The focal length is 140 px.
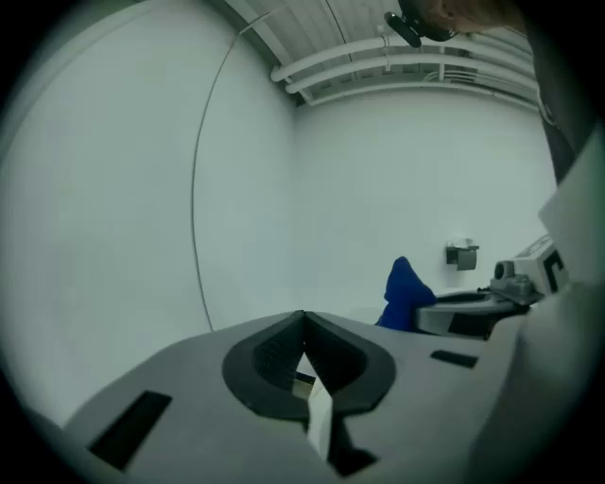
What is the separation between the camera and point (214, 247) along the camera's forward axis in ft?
1.711

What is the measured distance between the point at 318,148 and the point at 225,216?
911 millimetres

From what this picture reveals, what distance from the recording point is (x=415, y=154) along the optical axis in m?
0.730

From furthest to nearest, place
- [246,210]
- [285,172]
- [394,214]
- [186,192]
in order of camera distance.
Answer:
1. [285,172]
2. [394,214]
3. [246,210]
4. [186,192]

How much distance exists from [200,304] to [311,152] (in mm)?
1225

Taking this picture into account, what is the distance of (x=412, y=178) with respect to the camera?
0.745 meters

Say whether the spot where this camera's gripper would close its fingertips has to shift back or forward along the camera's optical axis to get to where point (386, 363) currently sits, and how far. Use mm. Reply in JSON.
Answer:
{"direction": "back", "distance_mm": 68}

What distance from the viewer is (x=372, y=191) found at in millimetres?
848

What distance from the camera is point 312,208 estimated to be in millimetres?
1009

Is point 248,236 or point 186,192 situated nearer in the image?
point 186,192

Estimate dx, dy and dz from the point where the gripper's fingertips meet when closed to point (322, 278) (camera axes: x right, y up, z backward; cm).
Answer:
(12.8, -19.3, -82.0)

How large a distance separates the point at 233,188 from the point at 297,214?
0.540m

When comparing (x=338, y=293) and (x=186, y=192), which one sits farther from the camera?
(x=338, y=293)

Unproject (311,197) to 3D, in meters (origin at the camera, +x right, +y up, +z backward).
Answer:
(0.066, 0.328, -1.017)

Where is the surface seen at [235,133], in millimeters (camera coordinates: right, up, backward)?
(-318, 517, -548)

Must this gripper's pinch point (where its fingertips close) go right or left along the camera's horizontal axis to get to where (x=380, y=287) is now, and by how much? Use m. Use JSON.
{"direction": "right", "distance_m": 0.467}

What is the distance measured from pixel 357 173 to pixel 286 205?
543 mm

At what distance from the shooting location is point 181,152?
353 mm

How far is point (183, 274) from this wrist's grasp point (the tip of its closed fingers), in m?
0.519

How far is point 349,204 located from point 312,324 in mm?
921

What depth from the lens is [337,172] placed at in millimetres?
948

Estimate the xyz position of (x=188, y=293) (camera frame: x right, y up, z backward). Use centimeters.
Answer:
(-41.0, -18.8, -41.7)

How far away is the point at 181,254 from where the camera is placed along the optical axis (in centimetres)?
40.2

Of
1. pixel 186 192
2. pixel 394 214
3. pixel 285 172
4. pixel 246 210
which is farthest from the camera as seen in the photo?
pixel 285 172

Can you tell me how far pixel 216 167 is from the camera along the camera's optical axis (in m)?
0.491

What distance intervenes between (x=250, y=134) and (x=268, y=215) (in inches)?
18.09
